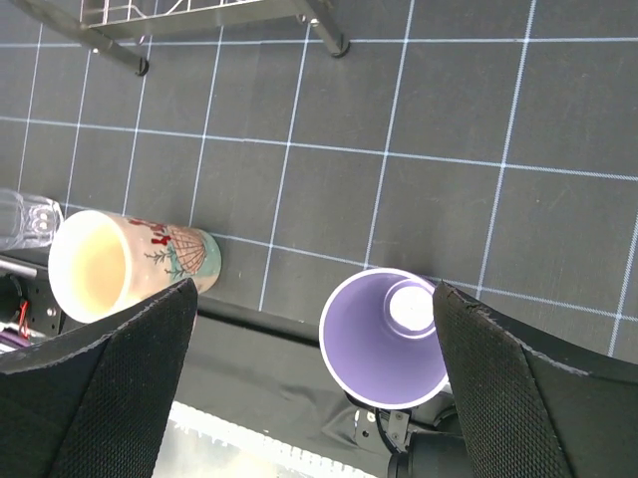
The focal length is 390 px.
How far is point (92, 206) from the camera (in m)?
0.507
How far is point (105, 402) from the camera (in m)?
0.086
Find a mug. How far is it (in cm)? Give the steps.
Pixel: (112, 261)
Edge pixels: (49, 276), (208, 233)
Apparent size = sqrt((208 - 49)^2 + (276 - 233)^2) = 165 px
Real size ≈ 15.0 cm
Depth = focal length * real size / apparent size = 390 * 15.0 / 165 = 35.5 cm
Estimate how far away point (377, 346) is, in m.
0.307
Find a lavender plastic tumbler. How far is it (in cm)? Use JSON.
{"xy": [382, 354], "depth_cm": 30.1}
